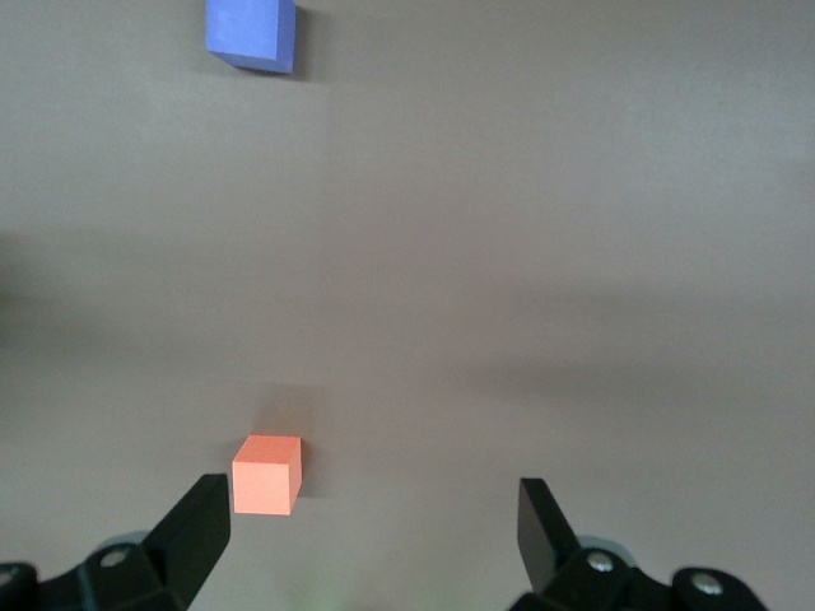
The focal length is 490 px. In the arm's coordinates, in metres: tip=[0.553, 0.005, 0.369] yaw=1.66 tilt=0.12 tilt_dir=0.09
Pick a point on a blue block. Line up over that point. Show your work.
Blue block: pixel (250, 32)
Going straight down, the gripper lands at: (396, 280)
Gap right in the image ≈ -0.116 m
Gap up in the image ≈ 0.225 m
Image right, in the arm's axes = (cos(yaw), sin(yaw)) = (cos(1.66), sin(1.66)) = (-0.089, 0.996)
Image up, in the arm's axes = (-sin(yaw), cos(yaw)) = (-0.996, -0.089)
Move = gap right · image right + gap up · image up = -0.116 · (-0.089, 0.996) + 0.225 · (-0.996, -0.089) = (-0.214, -0.136) m
Target = tip + move = (0.553, 0.005) + (-0.214, -0.136) = (0.339, -0.131) m
Distance to move = √((-0.214)² + (-0.136)²) = 0.254 m
Lined up already (within 0.02 m)? 0.254 ≥ 0.02, so no
